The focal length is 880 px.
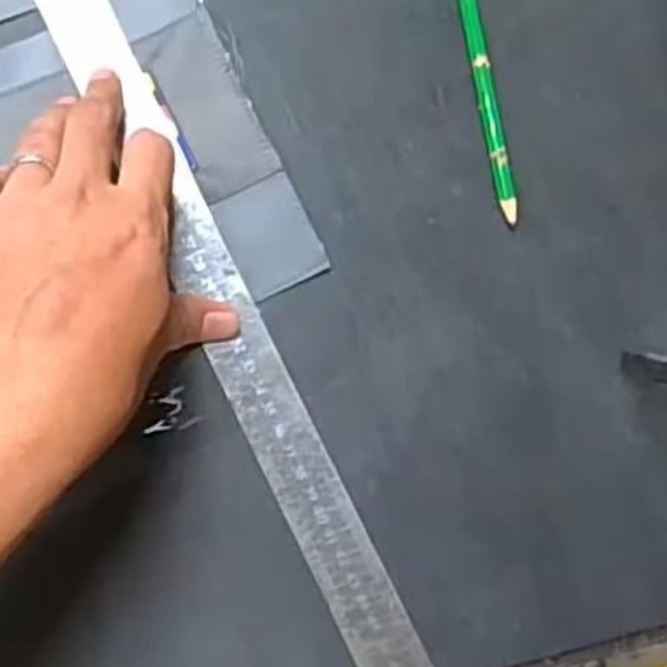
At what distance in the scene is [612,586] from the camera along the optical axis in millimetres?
401

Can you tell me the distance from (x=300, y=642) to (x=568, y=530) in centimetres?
12.5

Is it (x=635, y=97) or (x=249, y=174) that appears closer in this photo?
(x=249, y=174)

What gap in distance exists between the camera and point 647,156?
43.0 cm

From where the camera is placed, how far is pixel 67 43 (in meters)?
0.38

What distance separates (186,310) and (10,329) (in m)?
0.10

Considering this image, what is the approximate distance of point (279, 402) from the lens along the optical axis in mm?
378

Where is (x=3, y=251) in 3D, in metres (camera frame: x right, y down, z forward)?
(-0.112, -0.028, 0.286)

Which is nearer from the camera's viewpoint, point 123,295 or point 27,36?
point 123,295

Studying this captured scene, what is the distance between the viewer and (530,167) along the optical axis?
41.3cm

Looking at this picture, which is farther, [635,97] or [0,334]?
[635,97]

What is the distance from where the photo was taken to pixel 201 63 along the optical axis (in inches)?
15.16

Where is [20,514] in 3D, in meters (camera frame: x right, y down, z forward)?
(-0.094, 0.055, 0.256)

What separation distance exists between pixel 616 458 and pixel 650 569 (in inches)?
1.97

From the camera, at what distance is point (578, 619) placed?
0.40m

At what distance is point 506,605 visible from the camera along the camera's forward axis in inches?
15.27

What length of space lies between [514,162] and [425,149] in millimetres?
40

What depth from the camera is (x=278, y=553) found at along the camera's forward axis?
372 mm

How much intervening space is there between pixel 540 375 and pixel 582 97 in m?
0.13

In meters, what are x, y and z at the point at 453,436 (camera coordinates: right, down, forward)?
(0.050, 0.044, 0.393)

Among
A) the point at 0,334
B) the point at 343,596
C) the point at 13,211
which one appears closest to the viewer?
the point at 0,334

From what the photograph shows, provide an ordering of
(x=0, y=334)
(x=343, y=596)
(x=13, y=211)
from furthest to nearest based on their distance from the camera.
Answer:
1. (x=343, y=596)
2. (x=13, y=211)
3. (x=0, y=334)

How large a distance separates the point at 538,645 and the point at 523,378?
0.11m
